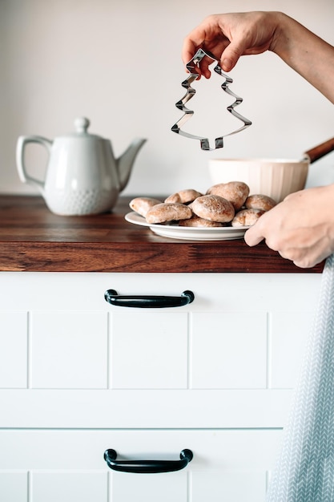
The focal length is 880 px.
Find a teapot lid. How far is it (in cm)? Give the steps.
Location: (83, 128)
Endpoints: (74, 120), (102, 138)
Span in the image = sqrt((102 - 74)^2 + (138 - 120)^2) = 33 px
Real span ≈ 5.1 cm
Distance = focal length * real span / span in the image = 880 * 5.1 / 33 = 136.0 cm
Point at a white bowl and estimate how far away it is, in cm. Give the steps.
Location: (262, 175)
Endpoints: (209, 170), (306, 178)
Span in the image = sqrt((306 - 209)^2 + (178 - 170)^2) = 97 px
Real span ≈ 14.6 cm
Distance = focal length * real span / span in the image = 880 * 14.6 / 97 = 132.5 cm
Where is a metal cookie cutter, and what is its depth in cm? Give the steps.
Location: (193, 91)
Endpoints: (199, 49), (212, 149)
Span in the image = sqrt((212 - 199)^2 + (149 - 49)^2) = 101 px
Real span ≈ 13.6 cm
Distance = focal length * real span / span in the image = 880 * 13.6 / 101 = 118.5 cm
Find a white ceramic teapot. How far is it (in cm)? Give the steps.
Location: (80, 172)
Endpoints: (18, 167), (130, 173)
Span in the image = sqrt((130 - 18)^2 + (173 - 167)^2) = 112 px
Real span ≈ 17.4 cm
Distance = focal length * real span / span in the image = 880 * 17.4 / 112 = 136.7 cm
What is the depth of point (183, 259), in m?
1.105
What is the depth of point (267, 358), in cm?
114.0
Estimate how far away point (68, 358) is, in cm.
113.6
